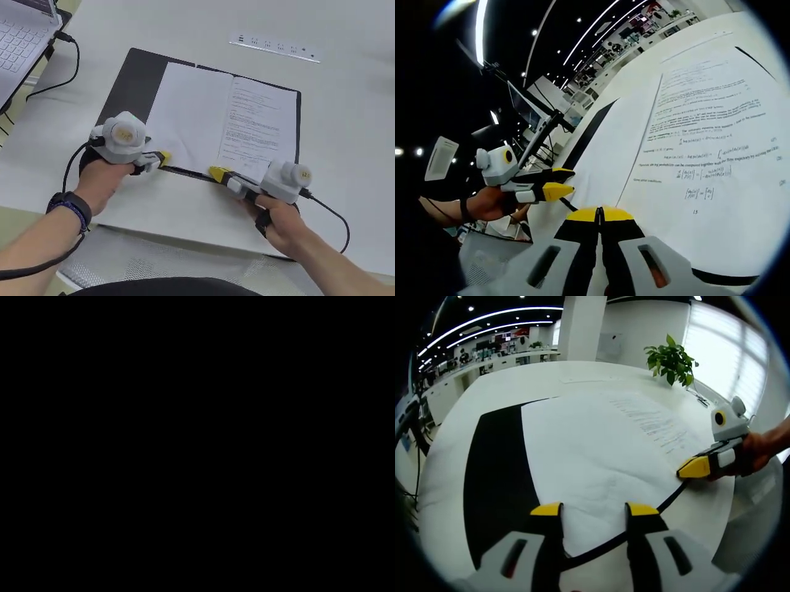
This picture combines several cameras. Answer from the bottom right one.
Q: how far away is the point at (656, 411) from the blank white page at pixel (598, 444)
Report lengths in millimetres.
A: Roughly 221 millimetres.
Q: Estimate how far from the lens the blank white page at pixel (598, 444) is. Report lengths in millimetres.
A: Roughly 194 millimetres.
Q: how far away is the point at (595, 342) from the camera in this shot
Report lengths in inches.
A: Roughly 90.3 inches.
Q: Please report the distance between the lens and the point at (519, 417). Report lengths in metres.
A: Roughly 0.226 metres.
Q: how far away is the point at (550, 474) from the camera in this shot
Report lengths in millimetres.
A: Roughly 148 millimetres.
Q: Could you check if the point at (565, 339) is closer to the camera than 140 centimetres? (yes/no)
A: No.
